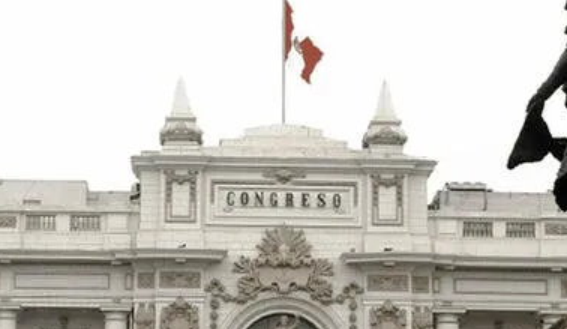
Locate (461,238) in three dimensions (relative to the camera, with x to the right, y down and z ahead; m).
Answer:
(5.02, 2.08, 55.65)

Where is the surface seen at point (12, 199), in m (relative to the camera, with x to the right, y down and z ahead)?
(-7.98, 1.02, 58.57)

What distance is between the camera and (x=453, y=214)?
55.7 meters

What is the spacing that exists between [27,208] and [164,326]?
5274 mm

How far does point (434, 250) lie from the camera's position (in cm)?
5514

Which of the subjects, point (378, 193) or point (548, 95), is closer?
point (548, 95)

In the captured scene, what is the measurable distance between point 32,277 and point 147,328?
374 centimetres

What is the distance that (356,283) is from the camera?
54.6 metres

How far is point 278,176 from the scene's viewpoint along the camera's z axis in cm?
5501

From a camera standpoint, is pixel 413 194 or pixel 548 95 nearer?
pixel 548 95

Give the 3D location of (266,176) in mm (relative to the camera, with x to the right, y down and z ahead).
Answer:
(-480, 334, 55084)

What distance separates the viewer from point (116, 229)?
55.5m

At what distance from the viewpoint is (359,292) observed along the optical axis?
54.5m

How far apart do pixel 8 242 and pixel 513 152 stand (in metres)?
41.4

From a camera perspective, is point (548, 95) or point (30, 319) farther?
point (30, 319)

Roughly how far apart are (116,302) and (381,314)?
24.1 feet

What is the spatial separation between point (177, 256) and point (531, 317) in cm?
1018

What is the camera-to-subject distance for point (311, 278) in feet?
179

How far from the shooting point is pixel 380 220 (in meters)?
55.1

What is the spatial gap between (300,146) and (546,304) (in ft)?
26.9

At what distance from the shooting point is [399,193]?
55.4m
